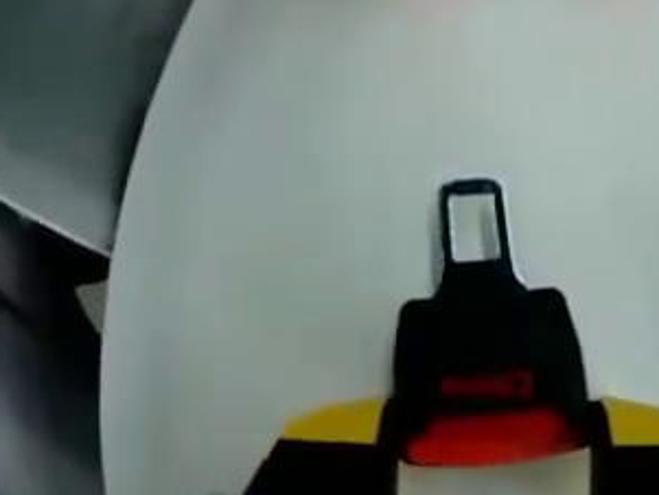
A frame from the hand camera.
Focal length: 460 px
<question>For the log: distance between point (555, 156) and point (154, 349)? (in inches) Answer in JSON.</question>
<answer>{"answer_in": 6.6}</answer>
<question>I'd like the distance from the camera to point (327, 215). (in inches) Answer in JSON.</question>
<answer>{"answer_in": 6.7}</answer>
<question>Range to point (154, 349)? (in inches) Answer in JSON.</question>
<answer>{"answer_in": 6.6}</answer>
<question>Report the depth value at point (364, 108). (in inches) Answer in JSON.</question>
<answer>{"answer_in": 7.3}</answer>
<question>please estimate depth for point (555, 156)
(in inches) Answer in JSON.</question>
<answer>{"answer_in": 6.0}</answer>
